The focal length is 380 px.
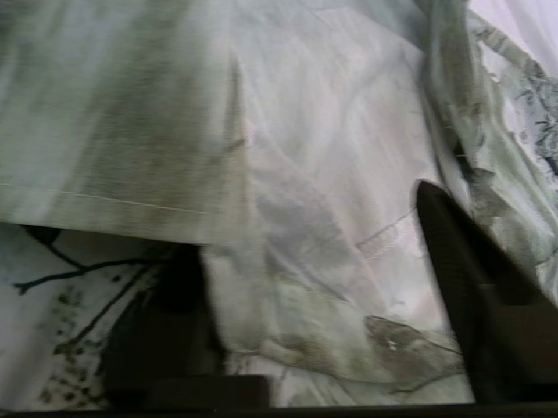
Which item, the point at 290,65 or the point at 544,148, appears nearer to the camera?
the point at 290,65

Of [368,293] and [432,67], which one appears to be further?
[432,67]

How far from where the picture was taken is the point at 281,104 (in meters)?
0.154

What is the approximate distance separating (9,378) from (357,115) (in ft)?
0.520

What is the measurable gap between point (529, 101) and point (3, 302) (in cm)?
36.8

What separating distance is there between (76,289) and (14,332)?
17 millimetres

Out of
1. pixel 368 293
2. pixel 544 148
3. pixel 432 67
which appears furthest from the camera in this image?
pixel 544 148

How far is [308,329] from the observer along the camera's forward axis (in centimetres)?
13.4

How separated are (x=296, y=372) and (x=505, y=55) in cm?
30.5

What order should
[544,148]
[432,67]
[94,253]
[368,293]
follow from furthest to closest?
1. [544,148]
2. [432,67]
3. [368,293]
4. [94,253]

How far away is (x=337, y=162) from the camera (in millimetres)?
162

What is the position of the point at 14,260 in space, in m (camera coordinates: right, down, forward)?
(-0.072, 0.014, 0.104)

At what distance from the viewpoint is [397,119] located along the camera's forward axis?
0.644 ft

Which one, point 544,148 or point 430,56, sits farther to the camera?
point 544,148

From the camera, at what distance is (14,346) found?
0.097 m

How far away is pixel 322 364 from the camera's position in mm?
137

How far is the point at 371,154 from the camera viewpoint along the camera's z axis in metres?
0.177

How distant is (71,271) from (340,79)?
13.5 centimetres

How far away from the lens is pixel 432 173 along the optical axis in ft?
0.667

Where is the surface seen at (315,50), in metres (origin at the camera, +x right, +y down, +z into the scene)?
(0.017, -0.072, 0.172)

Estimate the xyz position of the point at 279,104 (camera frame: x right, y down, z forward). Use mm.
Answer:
(0, -42, 153)

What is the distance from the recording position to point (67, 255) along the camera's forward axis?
0.110m

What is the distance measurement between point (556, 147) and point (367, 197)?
0.832 ft
